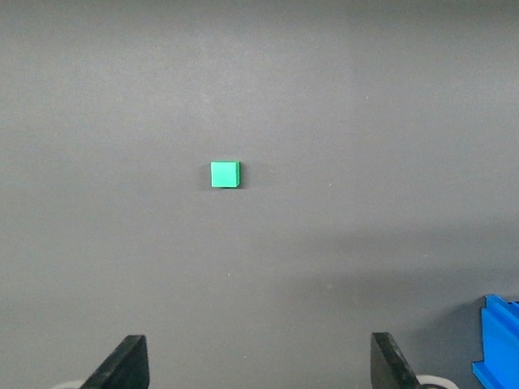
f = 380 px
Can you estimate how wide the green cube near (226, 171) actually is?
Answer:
About 4.2 cm
